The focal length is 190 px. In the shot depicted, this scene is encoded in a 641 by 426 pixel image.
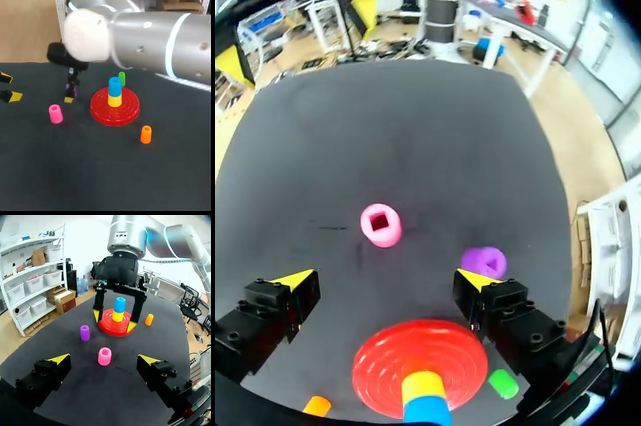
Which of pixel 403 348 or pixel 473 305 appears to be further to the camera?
pixel 403 348

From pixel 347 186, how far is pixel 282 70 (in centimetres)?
231.2

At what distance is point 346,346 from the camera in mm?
176

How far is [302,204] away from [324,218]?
4.1cm

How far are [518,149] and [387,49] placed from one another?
70.90 inches

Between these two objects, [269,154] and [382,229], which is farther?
[269,154]

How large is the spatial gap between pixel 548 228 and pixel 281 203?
15.30 inches

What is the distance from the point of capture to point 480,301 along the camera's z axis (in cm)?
8.1

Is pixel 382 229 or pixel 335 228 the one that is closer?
pixel 382 229

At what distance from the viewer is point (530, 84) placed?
1333 mm

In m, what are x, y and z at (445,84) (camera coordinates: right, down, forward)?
(0.043, -0.232, 0.283)

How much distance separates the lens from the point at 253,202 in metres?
0.200

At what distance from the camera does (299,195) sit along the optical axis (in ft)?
0.698

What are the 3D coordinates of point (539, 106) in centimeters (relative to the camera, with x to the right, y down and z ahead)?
(111.7, -96.3, 134.4)

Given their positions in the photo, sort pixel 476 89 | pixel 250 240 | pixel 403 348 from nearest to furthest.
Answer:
pixel 403 348
pixel 250 240
pixel 476 89

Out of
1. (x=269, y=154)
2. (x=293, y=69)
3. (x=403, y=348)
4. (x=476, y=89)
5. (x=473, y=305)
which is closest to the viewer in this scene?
(x=473, y=305)

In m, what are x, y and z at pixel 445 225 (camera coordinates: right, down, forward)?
(0.021, 0.014, 0.225)

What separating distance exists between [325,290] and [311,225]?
0.086 m

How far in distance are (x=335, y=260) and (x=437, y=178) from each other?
162 millimetres

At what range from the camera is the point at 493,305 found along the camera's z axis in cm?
7.1

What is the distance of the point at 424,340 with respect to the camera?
0.171 metres

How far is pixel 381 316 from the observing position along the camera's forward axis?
192 mm

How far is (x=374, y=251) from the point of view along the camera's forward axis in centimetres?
20.9
